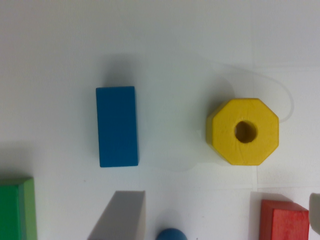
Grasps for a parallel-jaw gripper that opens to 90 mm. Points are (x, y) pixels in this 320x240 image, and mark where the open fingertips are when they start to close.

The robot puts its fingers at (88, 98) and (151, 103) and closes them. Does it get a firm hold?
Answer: Yes

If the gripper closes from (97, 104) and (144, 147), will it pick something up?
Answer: No

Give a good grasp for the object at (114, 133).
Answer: [[89, 127], [152, 124]]

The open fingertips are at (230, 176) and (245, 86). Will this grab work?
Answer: Yes

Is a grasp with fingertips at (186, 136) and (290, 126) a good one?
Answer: Yes

